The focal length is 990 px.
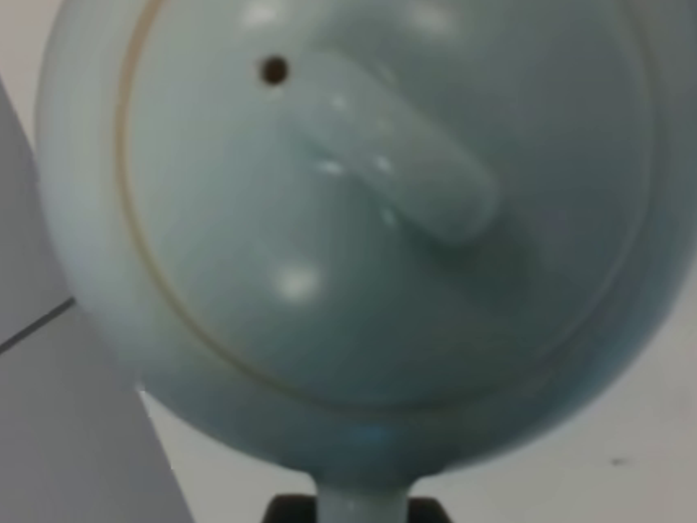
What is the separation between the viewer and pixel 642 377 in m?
0.208

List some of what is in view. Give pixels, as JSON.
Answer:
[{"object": "teapot", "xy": [378, 191]}]

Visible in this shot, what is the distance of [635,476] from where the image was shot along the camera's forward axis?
21.8 cm

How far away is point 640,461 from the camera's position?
216 mm

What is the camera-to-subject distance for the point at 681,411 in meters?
0.206

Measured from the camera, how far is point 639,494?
0.220 m

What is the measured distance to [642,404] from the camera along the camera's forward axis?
210mm

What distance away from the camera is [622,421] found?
0.703ft
